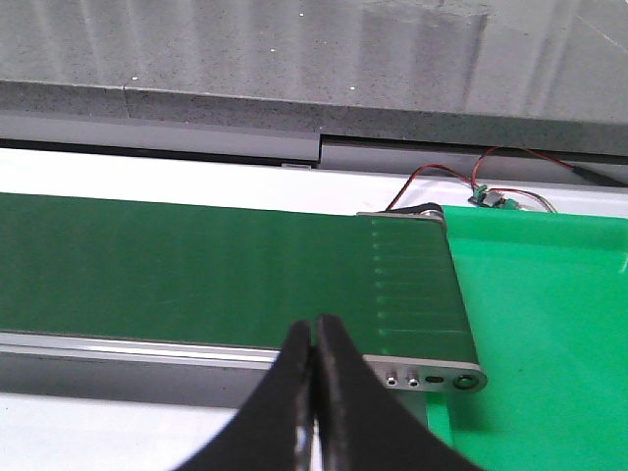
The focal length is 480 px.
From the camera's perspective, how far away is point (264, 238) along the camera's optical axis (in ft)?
1.280

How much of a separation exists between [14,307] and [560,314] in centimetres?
42.6

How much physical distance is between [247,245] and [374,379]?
306 millimetres

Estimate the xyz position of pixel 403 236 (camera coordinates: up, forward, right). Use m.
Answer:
(-0.010, 0.396, 0.071)

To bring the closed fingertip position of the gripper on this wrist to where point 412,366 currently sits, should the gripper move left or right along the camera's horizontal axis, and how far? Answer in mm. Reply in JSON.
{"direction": "right", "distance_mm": 59}

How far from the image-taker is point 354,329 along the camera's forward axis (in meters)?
0.325

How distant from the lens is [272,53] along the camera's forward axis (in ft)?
2.043

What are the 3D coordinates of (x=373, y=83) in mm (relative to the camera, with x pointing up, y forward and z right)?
(165, 562, 65)

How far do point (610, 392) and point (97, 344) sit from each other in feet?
1.196

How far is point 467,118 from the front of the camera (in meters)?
0.516

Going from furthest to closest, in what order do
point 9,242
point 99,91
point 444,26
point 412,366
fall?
point 444,26 → point 99,91 → point 9,242 → point 412,366

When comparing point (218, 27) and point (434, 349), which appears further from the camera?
point (218, 27)

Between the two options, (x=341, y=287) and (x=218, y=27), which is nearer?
(x=341, y=287)

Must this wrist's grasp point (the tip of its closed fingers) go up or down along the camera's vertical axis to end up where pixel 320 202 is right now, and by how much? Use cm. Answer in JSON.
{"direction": "up", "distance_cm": 5.7}

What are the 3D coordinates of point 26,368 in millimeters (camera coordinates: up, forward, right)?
(-101, 340, -205)

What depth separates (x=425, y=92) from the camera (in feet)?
1.801

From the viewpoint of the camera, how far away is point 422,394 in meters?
0.328

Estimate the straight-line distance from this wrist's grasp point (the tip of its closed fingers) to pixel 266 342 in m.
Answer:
0.207

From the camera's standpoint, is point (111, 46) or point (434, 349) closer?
point (434, 349)

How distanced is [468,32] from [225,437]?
76.1 cm

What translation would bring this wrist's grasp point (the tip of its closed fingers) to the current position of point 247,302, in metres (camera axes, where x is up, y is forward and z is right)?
(-0.023, 0.223, -0.050)

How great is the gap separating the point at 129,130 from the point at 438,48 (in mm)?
421

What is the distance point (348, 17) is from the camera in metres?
0.758

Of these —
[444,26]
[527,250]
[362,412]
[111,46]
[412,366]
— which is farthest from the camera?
[444,26]

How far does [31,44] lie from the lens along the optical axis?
0.607m

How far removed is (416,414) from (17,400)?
0.285 m

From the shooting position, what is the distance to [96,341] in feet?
1.027
